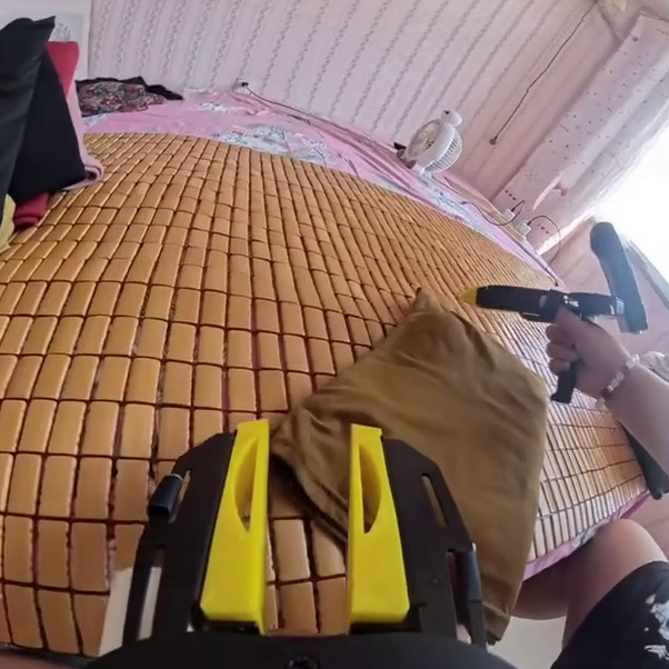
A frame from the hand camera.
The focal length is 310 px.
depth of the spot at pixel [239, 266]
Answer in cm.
30.7
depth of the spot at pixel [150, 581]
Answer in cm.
4.8
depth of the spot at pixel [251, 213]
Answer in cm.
39.7
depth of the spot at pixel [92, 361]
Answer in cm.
17.7
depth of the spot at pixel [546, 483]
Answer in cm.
28.0
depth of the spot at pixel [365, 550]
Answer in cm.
6.2
